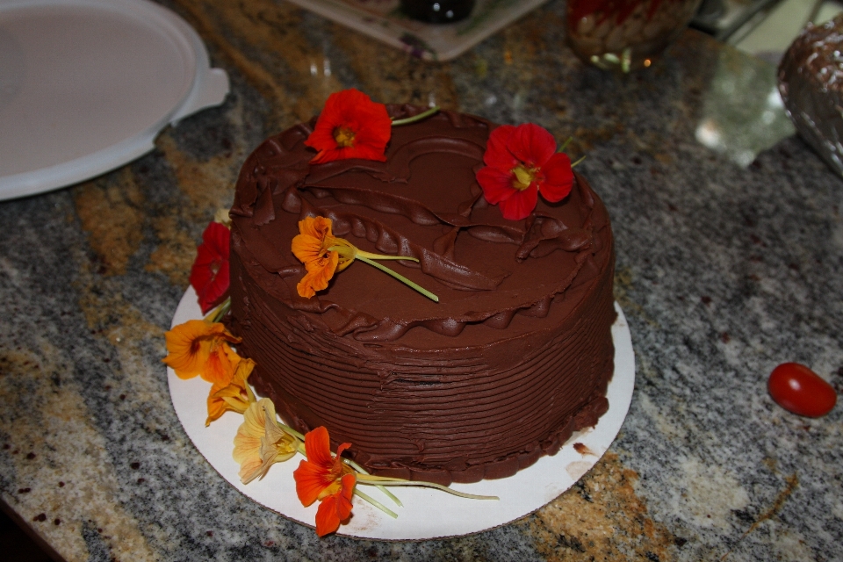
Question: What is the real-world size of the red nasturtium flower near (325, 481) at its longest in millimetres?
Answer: 53 millimetres

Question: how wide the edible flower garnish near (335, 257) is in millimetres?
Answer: 39 millimetres

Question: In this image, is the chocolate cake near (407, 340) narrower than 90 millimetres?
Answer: no

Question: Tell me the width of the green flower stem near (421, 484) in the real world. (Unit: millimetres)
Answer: 3 millimetres

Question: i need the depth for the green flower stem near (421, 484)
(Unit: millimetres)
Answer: 595 millimetres

